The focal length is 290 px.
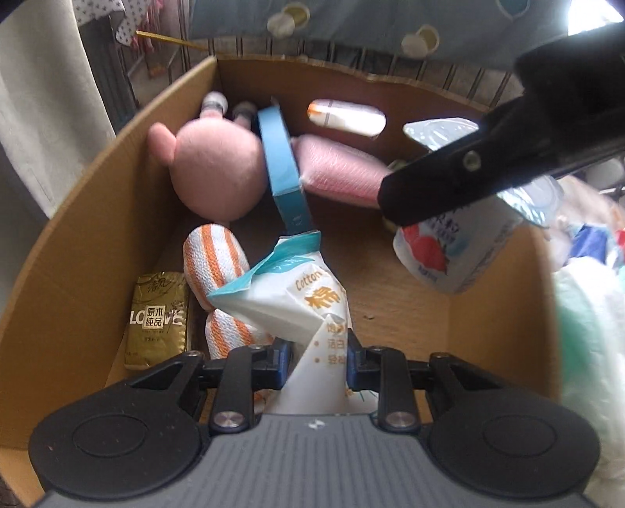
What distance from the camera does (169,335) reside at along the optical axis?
170 millimetres

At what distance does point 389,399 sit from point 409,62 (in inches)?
59.10

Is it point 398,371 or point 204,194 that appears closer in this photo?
point 398,371

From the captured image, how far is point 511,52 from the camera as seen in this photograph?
2.754 feet

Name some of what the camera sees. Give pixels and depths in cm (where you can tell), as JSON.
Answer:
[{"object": "white cotton-tissue pack", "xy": [309, 313], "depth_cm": 11.9}, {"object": "yogurt cup", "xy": [453, 249]}, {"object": "open cardboard box", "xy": [79, 249], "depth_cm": 14.2}]

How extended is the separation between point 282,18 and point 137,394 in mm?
1410

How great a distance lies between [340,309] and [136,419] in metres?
0.095

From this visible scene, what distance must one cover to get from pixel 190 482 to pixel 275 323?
8.2 centimetres

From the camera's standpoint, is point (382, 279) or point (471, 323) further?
point (382, 279)

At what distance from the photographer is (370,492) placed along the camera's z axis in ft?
0.128

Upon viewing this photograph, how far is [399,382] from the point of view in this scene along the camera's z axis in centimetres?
7.7

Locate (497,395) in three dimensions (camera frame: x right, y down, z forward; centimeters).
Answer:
(4.8, 3.4, 6.1)

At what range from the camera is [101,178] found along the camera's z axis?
0.148 m

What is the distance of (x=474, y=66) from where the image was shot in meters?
1.020

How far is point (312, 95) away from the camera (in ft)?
0.843

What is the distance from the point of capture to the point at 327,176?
0.686 feet

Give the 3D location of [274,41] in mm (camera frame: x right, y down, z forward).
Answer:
(-196, -1060, 1061)

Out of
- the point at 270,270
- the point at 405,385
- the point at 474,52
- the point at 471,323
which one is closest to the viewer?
the point at 405,385
